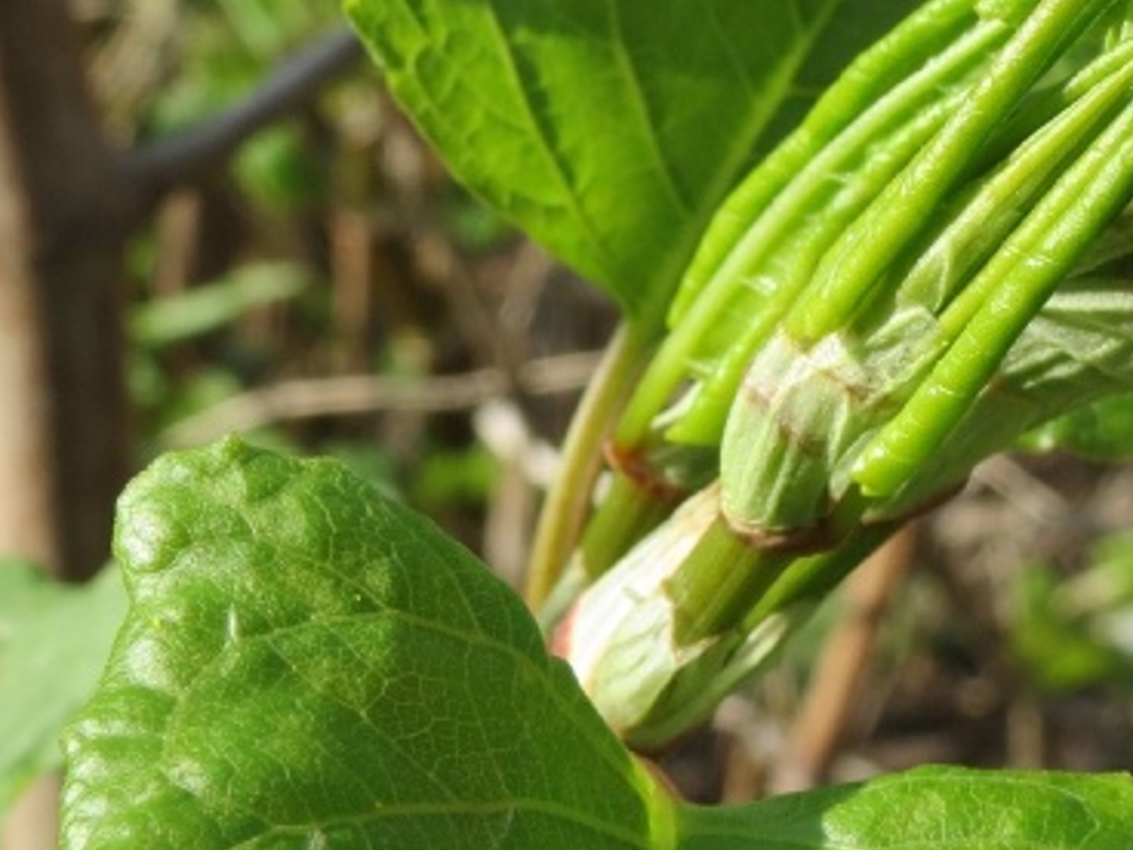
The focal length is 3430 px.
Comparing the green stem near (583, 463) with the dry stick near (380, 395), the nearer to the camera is the green stem.
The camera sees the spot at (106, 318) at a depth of 41.3 cm.
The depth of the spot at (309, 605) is 23.0 cm.
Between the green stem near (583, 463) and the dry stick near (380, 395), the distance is 30.5 cm.
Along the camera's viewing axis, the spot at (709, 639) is 25.1 cm out.
